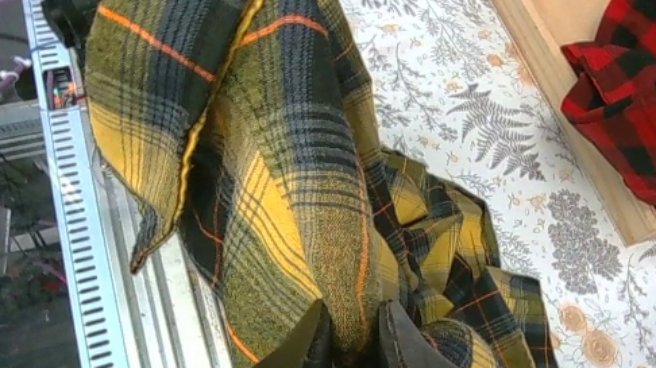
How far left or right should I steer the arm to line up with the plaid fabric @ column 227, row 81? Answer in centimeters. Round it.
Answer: left by 4
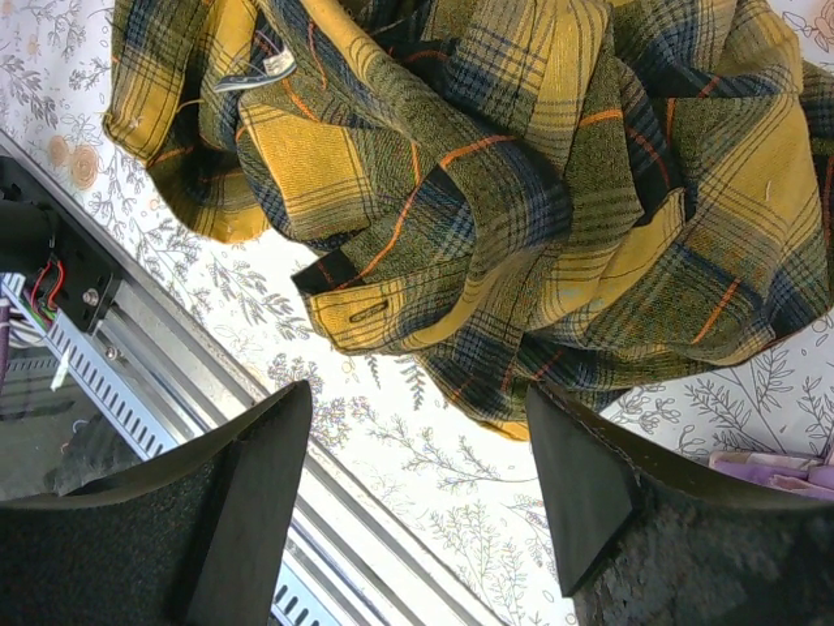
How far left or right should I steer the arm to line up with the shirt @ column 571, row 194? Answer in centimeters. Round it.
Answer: right by 5
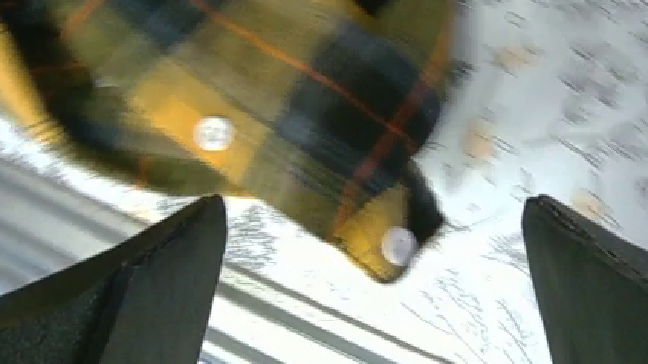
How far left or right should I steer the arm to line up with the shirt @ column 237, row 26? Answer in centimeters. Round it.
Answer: left by 5
